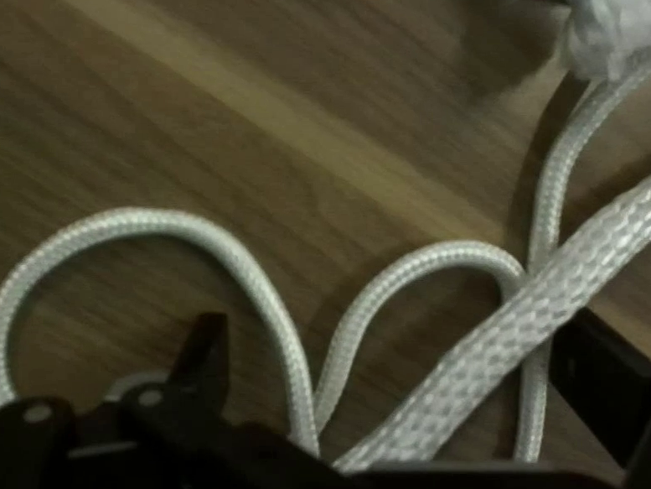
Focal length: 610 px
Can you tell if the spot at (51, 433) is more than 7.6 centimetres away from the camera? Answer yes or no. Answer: Yes
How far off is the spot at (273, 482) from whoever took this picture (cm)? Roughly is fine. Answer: Roughly 8 centimetres
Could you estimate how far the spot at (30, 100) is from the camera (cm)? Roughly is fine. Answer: Roughly 14 centimetres
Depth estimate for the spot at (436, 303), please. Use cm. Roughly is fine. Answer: Roughly 17 centimetres
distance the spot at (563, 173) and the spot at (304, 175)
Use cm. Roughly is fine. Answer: Roughly 7 centimetres
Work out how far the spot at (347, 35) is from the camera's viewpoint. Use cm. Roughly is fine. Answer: Roughly 15 centimetres
